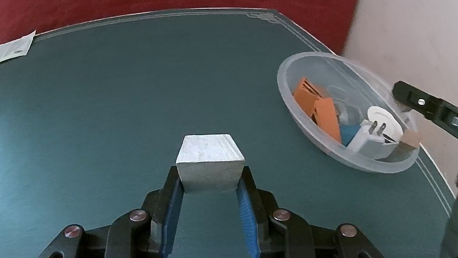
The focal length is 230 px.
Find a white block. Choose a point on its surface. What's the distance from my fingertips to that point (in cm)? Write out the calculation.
Where the fingertips would meet: pixel (213, 172), depth ≈ 13.1 cm
White block: pixel (209, 161), depth ≈ 10.0 cm
Ahead = object depth - fingertip depth = 10.0 - 13.1 = -3.1 cm
Right of the fingertips ≈ -0.1 cm
Down from the fingertips ≈ -1.3 cm
Distance = sqrt(ahead^2 + right^2 + down^2) = sqrt((-3.1)^2 + (-0.1)^2 + (-1.3)^2) = 3.4 cm
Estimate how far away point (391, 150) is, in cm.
19.9
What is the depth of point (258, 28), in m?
0.448
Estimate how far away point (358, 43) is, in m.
0.813
